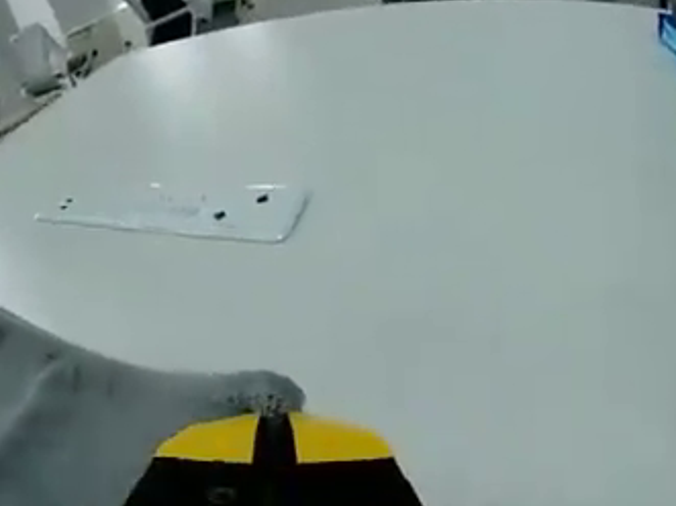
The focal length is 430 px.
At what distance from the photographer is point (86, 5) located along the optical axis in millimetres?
3226

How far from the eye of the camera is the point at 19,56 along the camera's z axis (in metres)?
2.391

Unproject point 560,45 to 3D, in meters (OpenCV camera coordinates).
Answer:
(0.282, -0.240, 0.433)

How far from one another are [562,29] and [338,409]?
0.558 metres

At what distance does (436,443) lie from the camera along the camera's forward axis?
0.165 metres

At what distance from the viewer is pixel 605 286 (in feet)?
0.657

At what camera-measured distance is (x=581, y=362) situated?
17.5cm

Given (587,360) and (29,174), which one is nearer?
(587,360)

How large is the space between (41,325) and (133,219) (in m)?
0.119

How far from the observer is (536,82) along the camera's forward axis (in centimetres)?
37.2

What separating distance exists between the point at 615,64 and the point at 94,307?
0.554 meters

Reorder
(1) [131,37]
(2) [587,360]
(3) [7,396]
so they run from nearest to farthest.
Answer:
(2) [587,360], (3) [7,396], (1) [131,37]

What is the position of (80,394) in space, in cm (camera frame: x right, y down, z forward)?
(-13.8, 8.2, 19.9)

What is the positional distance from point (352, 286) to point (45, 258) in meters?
0.269

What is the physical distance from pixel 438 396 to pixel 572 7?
0.682 m

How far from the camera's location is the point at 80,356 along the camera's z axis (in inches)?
8.42

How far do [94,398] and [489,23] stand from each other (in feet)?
2.058

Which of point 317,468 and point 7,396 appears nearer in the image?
point 317,468

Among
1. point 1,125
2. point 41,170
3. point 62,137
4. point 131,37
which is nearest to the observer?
point 41,170

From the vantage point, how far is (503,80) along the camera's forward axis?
0.385m

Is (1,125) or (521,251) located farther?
(1,125)

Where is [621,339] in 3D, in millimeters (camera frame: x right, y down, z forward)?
(141, 44, 177)

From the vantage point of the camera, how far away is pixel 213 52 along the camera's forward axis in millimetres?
678
